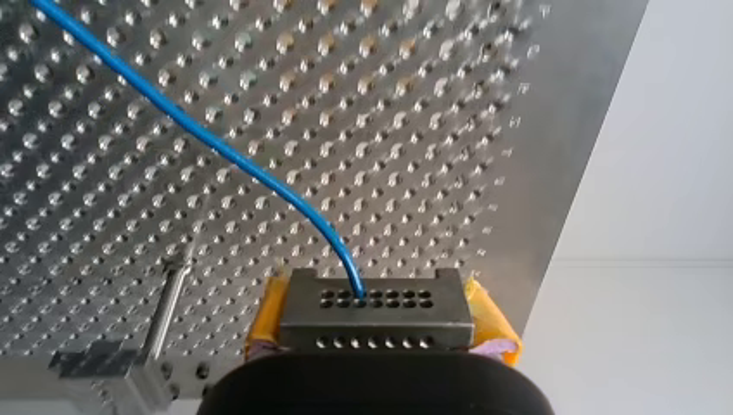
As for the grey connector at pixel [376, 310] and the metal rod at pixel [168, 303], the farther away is the metal rod.
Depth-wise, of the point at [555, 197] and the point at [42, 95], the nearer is the point at [42, 95].
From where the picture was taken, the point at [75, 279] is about 357 mm away.
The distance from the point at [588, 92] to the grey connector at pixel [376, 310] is 220 mm.
